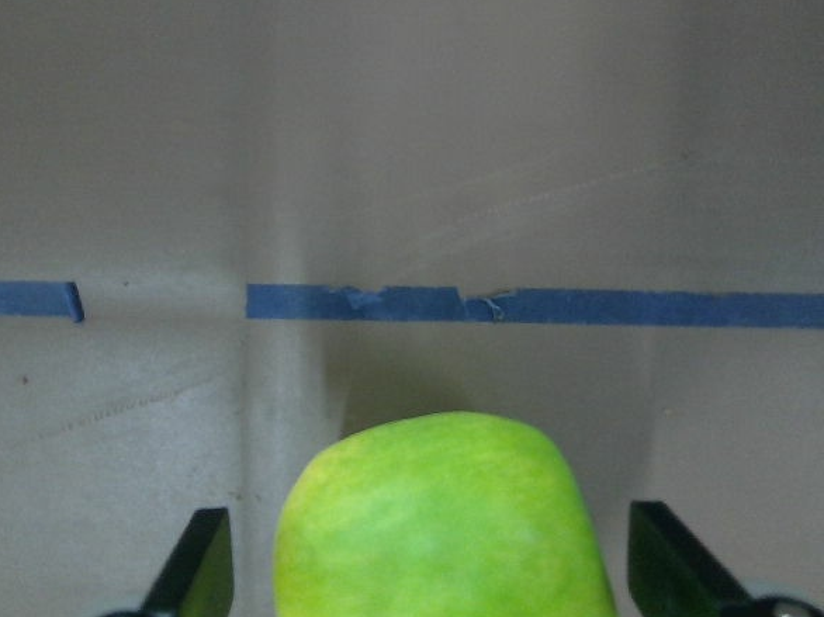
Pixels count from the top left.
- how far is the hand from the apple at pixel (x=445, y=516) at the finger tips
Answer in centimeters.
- 1.0 cm
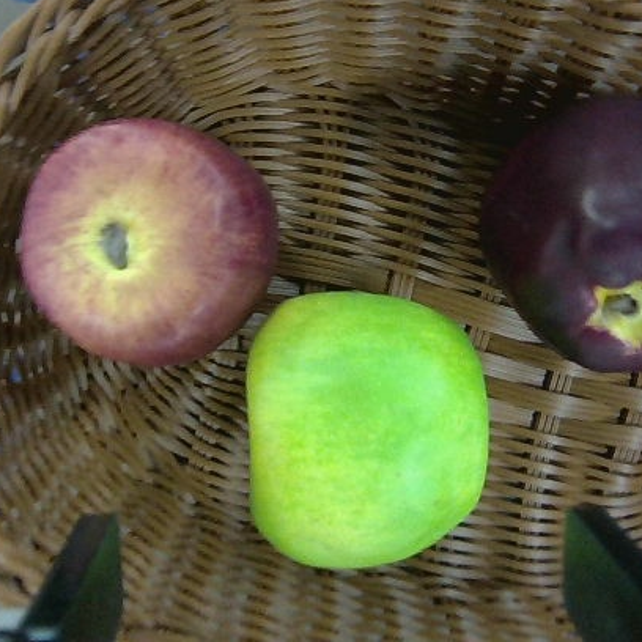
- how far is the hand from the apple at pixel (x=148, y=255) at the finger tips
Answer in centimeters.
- 8.4 cm
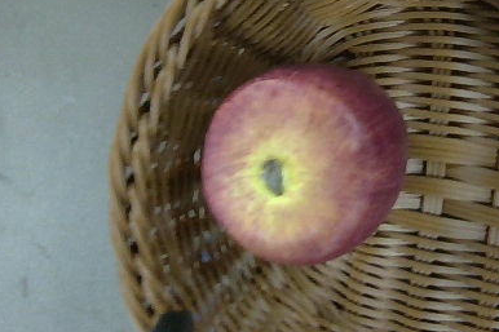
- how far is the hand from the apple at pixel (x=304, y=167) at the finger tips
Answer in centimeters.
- 5.9 cm
